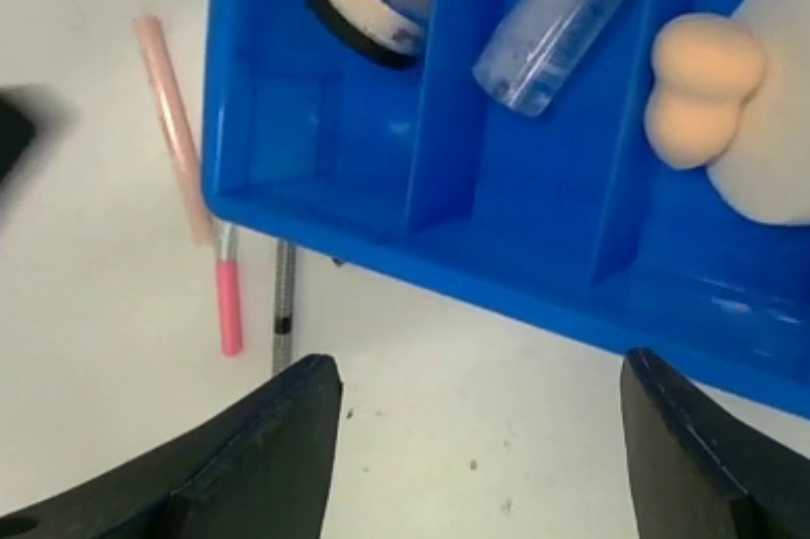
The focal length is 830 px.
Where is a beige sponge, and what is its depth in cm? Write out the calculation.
Location: (702, 90)
Opposite edges: (658, 157), (730, 18)
Size in the image = sqrt((730 - 658)**2 + (157 - 18)**2) = 157 px
Real size ~ 5.3 cm
Depth = focal length * real size / size in the image = 830 * 5.3 / 157 = 28.0 cm
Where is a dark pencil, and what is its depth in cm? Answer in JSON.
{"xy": [280, 313], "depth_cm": 45.1}
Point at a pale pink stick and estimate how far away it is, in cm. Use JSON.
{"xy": [173, 130], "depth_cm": 46.2}
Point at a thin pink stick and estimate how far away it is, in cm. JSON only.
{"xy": [228, 300], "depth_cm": 46.8}
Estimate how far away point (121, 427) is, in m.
0.539
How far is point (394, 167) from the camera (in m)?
0.401
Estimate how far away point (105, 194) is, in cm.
50.2
